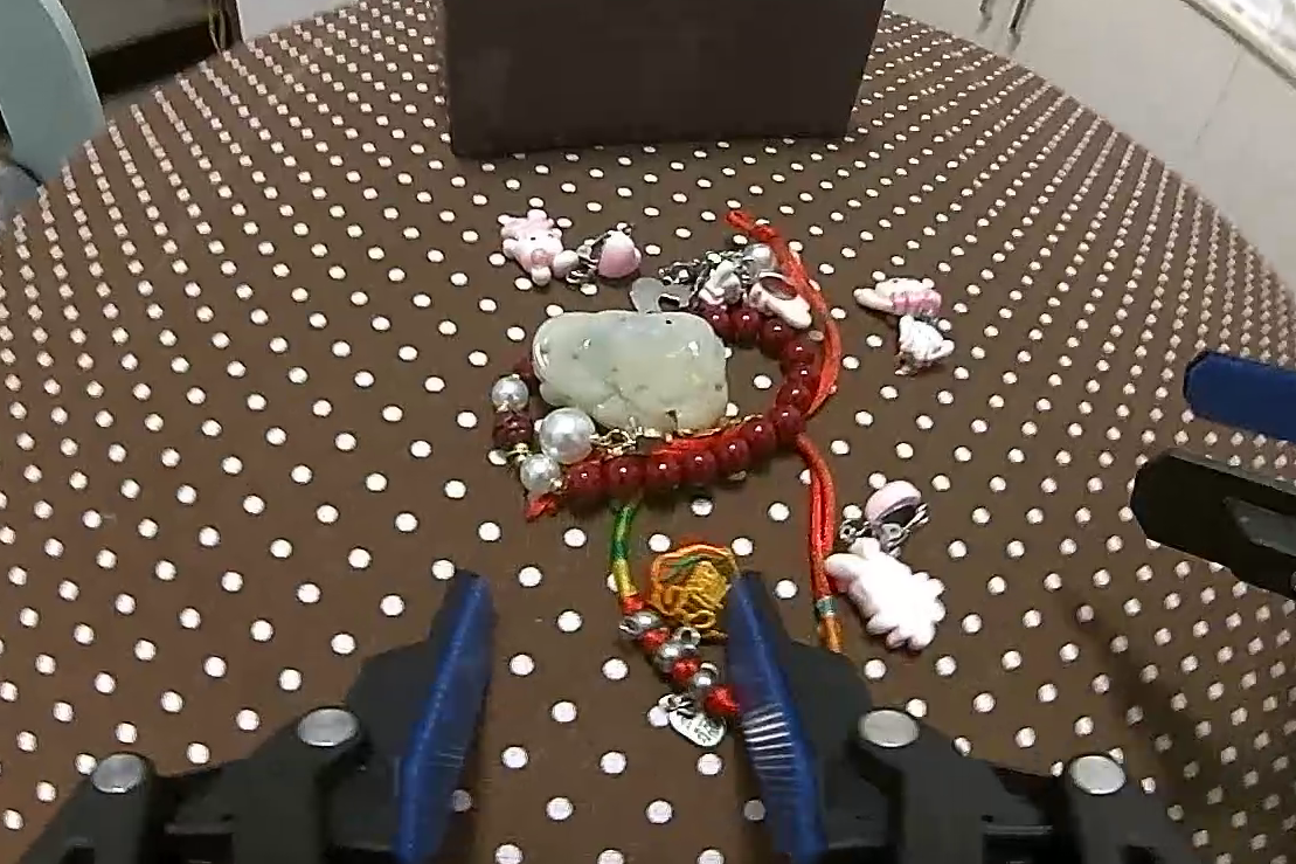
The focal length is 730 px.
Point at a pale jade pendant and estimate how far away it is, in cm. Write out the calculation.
Position in the image: (631, 372)
Edge pixels: (534, 376), (727, 368)
Size in pixels = sqrt((727 - 534)**2 + (376 - 368)**2) = 193 px
Real size ~ 4.1 cm
Depth = focal length * real size / size in pixels = 730 * 4.1 / 193 = 15.5 cm
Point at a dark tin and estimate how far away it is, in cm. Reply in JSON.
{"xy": [658, 21], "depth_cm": 18.5}
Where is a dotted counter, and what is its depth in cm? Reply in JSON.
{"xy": [196, 419], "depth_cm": 14.2}
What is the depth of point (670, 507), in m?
0.14
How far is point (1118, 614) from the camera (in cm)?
13.0
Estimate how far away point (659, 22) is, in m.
0.19
